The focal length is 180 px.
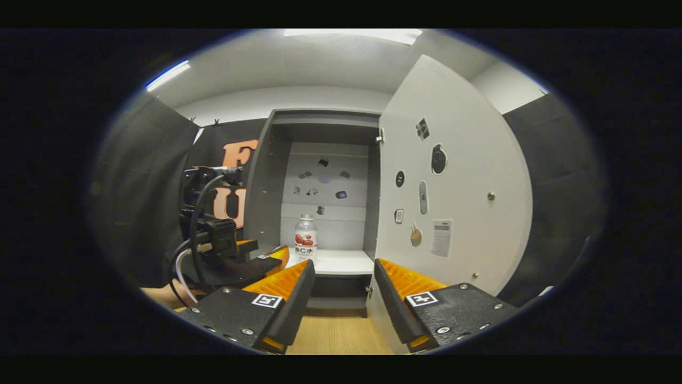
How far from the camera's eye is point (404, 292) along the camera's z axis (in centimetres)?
7.8

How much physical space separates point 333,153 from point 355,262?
1.077 feet

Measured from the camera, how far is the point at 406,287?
0.275 feet

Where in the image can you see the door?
(463, 176)

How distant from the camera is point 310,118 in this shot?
0.302 metres

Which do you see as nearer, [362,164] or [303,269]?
[303,269]

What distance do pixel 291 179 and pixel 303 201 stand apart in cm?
7.5

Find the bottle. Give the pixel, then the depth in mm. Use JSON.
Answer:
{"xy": [305, 246], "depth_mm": 253}

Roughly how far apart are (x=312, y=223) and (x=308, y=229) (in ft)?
0.045

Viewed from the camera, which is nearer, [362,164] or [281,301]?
[281,301]

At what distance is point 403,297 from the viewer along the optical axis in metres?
0.072

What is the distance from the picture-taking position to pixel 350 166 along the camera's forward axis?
1.539ft

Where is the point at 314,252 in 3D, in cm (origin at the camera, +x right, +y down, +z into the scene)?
(-4.6, 10.4, 26.5)

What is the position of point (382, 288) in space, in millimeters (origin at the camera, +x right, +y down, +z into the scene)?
(28, 73, 100)

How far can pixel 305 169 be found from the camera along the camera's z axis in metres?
0.454

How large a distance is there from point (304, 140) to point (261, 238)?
0.308 meters

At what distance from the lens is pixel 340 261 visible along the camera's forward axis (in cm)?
33.5

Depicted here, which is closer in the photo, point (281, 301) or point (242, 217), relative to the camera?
point (281, 301)

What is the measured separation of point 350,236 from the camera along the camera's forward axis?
0.442m
